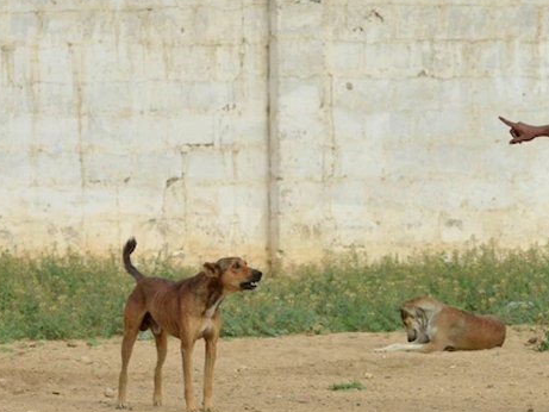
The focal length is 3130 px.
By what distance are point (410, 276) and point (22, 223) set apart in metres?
3.48

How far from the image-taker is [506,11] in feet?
91.4

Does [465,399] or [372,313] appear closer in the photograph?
[465,399]

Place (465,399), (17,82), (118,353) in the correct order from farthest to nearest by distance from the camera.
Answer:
(17,82)
(118,353)
(465,399)

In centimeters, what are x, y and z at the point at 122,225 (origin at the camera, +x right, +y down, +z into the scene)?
(-133, 17, 2732)

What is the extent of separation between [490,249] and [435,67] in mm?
1692

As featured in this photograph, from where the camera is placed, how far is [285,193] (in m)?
27.3

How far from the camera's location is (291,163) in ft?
89.5

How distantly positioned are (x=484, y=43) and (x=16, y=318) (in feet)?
19.8

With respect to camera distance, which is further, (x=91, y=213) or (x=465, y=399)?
(x=91, y=213)

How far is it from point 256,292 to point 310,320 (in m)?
1.94

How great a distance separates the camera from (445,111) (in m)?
27.8

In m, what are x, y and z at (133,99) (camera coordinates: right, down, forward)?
(-1.23, -0.93, 27.30)

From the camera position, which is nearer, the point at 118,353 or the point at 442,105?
the point at 118,353

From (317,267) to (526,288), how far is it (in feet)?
7.74

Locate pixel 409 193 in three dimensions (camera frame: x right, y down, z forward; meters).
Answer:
(1.19, -0.11, 27.76)

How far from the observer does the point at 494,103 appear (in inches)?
1098

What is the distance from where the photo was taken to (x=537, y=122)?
2801 centimetres

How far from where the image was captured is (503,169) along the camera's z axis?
91.8 feet

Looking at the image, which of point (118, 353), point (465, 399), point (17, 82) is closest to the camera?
point (465, 399)

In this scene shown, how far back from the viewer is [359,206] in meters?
27.6

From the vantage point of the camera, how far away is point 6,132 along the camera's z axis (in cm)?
2717

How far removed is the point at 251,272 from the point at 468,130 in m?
11.6
